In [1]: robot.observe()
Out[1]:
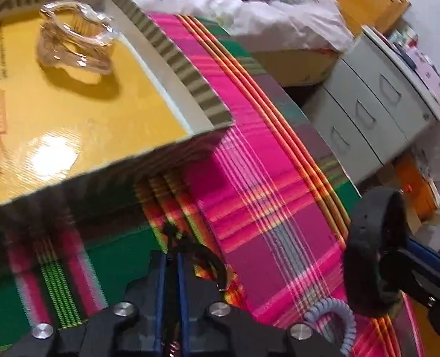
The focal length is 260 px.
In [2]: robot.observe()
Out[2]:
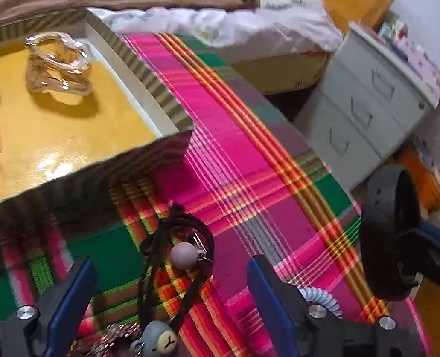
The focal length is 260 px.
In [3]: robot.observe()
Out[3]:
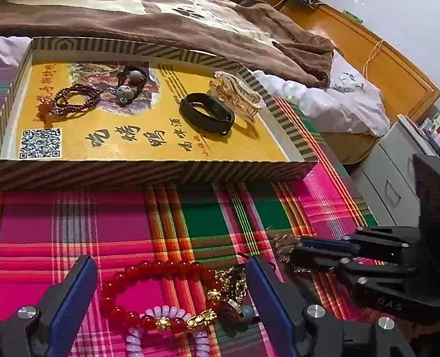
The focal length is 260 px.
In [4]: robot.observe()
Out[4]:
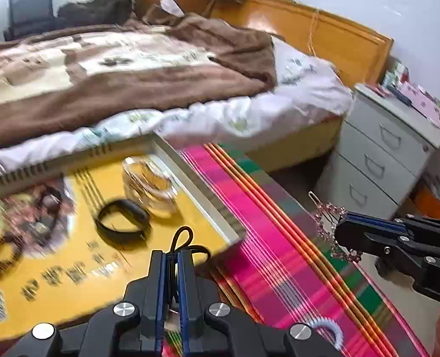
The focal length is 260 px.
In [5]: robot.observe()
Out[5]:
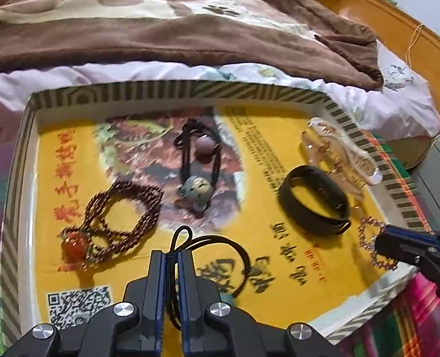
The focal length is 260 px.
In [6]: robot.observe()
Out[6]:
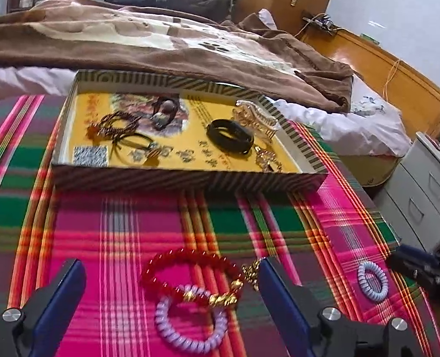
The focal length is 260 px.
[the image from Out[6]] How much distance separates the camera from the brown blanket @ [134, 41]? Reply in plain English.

Roughly 31.1 inches.

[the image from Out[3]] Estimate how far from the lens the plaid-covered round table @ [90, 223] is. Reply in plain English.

Estimated at 6.6 inches.

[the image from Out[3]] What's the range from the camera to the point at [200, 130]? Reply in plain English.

Somewhere near 11.4 inches.

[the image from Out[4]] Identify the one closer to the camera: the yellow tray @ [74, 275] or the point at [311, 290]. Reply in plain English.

The yellow tray @ [74, 275], by the look of it.

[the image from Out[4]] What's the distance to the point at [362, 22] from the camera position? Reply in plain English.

43.3 inches from the camera.

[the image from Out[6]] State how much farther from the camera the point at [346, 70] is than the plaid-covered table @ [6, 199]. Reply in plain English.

I'd say 41.1 inches.

